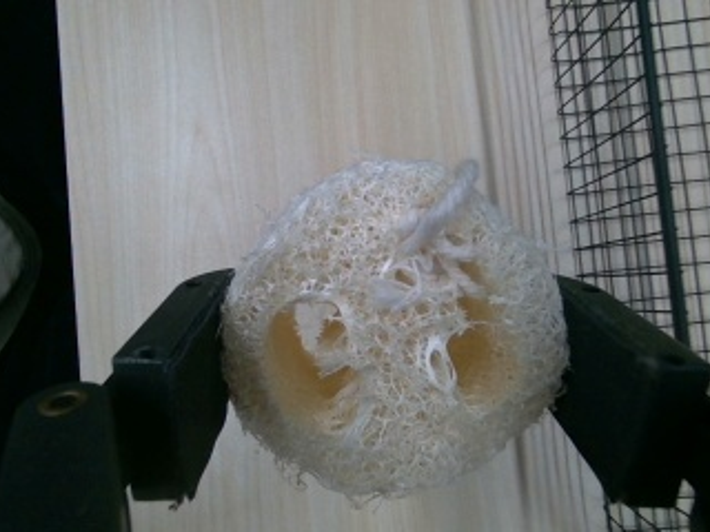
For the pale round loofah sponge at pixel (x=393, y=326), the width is 5.1 cm.
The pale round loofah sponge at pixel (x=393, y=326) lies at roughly 7.0 cm from the camera.
